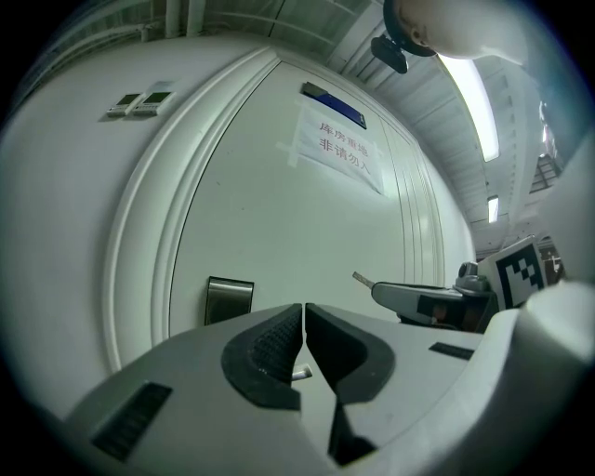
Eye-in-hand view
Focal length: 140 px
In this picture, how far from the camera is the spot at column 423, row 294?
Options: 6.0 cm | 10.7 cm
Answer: 10.7 cm
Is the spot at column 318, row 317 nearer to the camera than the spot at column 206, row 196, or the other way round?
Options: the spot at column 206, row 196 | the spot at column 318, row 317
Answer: the spot at column 318, row 317
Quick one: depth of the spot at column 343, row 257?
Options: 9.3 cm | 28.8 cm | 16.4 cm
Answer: 28.8 cm
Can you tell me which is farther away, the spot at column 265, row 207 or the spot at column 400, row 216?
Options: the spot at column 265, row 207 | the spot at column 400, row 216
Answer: the spot at column 400, row 216
